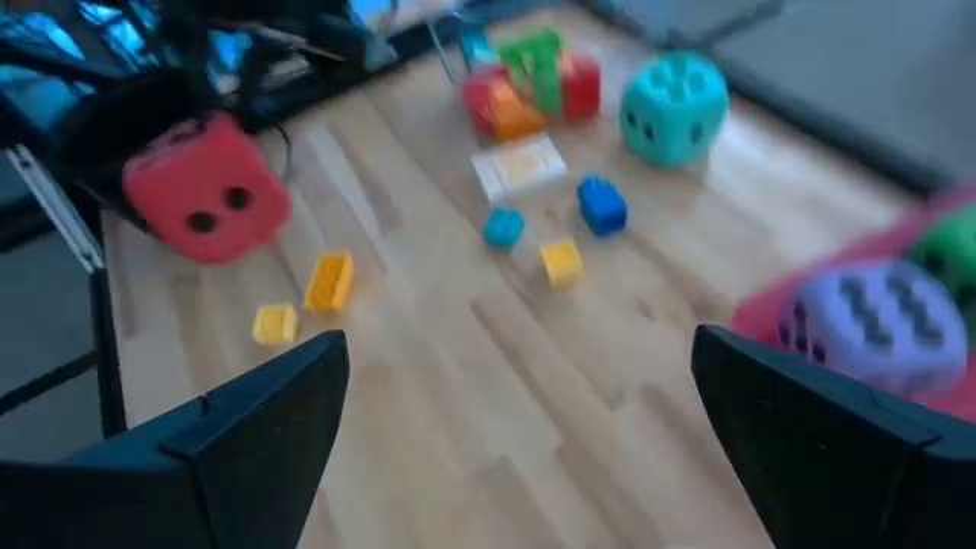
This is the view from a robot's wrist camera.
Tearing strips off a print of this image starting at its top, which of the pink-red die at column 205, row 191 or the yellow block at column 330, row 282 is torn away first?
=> the pink-red die
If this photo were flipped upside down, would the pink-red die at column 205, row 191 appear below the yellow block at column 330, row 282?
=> yes
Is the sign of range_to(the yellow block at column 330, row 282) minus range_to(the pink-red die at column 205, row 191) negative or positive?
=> positive
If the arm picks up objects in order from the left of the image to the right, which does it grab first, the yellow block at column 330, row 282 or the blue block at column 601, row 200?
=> the yellow block
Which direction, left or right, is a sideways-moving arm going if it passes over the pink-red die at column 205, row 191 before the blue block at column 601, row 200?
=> right
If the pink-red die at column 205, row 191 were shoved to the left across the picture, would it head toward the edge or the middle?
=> the edge
